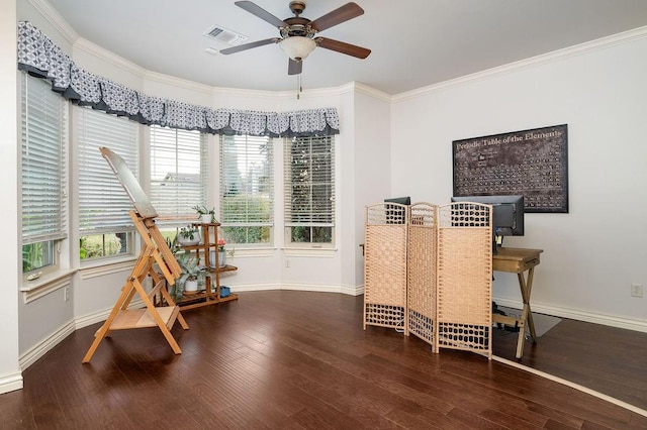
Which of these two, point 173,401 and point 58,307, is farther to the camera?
point 58,307

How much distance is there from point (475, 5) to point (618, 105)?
1.90 meters

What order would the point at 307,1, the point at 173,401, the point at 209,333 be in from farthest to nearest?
the point at 209,333
the point at 307,1
the point at 173,401

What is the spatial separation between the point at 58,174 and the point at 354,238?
11.3ft

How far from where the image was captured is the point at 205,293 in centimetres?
443

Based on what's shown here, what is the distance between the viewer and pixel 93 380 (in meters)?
2.48

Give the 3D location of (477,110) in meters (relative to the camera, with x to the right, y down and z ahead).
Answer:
(2.01, -1.36, 4.46)

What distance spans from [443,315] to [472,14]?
8.83ft

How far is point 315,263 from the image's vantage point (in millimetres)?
5090

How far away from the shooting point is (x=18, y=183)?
2488 mm

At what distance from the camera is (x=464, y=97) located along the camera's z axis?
180 inches

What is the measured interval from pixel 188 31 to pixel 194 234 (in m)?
2.30

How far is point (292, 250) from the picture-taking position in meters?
5.16

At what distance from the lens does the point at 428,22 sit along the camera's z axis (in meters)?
3.22

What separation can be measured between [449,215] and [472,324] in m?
0.94

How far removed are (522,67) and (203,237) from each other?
4538mm

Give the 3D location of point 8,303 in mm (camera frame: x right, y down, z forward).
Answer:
(-2115, 594, 2295)

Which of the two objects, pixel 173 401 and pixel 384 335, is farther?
pixel 384 335

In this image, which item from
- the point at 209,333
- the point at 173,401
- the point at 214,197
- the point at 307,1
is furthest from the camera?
the point at 214,197

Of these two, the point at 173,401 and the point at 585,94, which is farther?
the point at 585,94

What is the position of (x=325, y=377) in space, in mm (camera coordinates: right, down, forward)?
(11, 1188, 2502)

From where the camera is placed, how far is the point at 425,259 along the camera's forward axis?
3.11 metres

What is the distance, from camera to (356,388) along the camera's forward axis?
234cm
